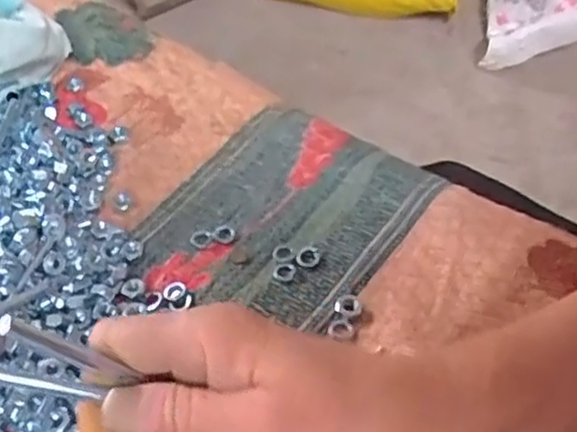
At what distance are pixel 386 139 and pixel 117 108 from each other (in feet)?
2.77

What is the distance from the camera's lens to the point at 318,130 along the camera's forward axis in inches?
18.61

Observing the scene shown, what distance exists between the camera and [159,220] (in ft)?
1.40

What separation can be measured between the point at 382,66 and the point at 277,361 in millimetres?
1202

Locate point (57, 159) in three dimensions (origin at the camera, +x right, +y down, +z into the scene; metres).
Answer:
(-0.151, -0.037, 0.432)

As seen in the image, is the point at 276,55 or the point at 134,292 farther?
the point at 276,55

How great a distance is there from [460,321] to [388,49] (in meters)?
1.11

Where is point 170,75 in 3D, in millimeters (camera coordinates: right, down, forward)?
(-90, -107, 508)

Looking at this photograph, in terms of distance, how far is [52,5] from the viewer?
0.56 m

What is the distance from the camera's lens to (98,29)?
53.8 centimetres

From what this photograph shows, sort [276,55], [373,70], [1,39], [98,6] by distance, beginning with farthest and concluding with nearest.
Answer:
[276,55]
[373,70]
[98,6]
[1,39]

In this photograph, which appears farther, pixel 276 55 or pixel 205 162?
pixel 276 55

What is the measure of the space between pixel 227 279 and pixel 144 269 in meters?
0.05

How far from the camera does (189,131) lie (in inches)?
18.63

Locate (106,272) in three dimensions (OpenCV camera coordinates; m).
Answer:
(-0.106, 0.033, 0.390)

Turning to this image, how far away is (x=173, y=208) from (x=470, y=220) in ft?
0.60

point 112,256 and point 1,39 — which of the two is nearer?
point 112,256

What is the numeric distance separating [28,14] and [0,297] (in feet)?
0.71

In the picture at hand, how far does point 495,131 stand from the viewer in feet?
4.28

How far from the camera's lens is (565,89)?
4.498ft

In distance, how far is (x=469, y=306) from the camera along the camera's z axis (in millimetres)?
381

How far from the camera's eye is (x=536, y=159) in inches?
50.11

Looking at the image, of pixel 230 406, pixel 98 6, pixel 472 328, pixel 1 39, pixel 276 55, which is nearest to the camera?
pixel 230 406
